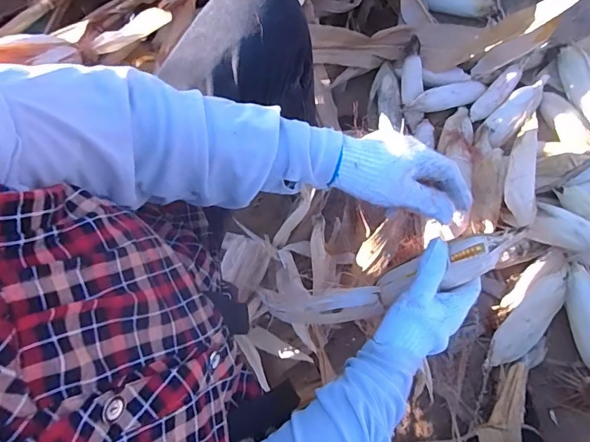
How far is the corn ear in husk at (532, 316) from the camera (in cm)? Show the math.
Endpoints: (563, 253), (489, 367)
True span ≈ 24.9 cm
Span in the image = √((563 - 489)² + (367 - 253)²) = 136 px
Focal length ≈ 440 px
Distance from the camera = focal length × true span / span in the image = 440 × 24.9 / 136 = 80.6 cm
